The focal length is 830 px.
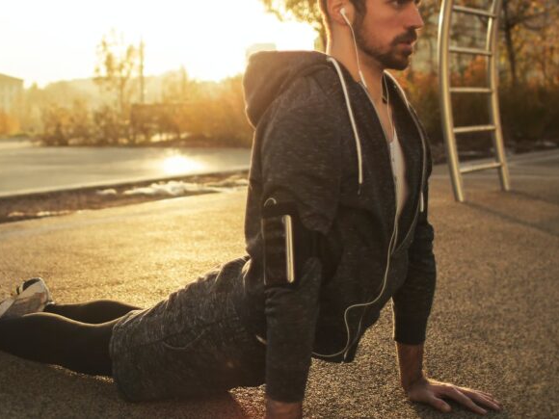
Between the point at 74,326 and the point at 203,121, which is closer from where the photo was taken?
the point at 74,326

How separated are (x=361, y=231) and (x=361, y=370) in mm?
786

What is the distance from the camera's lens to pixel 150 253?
4182 mm

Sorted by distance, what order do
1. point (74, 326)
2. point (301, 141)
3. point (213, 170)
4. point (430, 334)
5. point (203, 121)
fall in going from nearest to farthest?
1. point (301, 141)
2. point (74, 326)
3. point (430, 334)
4. point (213, 170)
5. point (203, 121)

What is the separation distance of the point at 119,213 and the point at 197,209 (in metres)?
0.56

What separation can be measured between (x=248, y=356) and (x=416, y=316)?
471 millimetres

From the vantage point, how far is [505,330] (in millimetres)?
2764

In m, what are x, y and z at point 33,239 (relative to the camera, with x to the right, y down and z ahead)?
(-1.42, 0.17, 4.72)

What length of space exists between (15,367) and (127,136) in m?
15.4

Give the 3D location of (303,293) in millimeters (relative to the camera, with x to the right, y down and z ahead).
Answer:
(44, 160, 1605)

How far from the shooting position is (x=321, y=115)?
63.0 inches

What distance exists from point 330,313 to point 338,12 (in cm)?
62

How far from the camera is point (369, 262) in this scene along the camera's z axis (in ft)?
5.68

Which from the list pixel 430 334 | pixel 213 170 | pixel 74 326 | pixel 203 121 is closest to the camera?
pixel 74 326

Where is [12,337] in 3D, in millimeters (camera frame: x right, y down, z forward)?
(-756, 363, 2305)

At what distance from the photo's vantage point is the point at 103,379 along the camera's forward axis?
89.8 inches

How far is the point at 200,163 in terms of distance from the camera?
10780 mm

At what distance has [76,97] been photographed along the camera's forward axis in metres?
19.2

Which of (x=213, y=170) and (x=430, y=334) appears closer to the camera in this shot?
(x=430, y=334)

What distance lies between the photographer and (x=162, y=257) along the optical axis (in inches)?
160

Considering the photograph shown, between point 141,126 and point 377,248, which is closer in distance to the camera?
point 377,248

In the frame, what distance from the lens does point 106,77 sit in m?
28.8

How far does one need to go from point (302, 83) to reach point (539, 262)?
2631mm
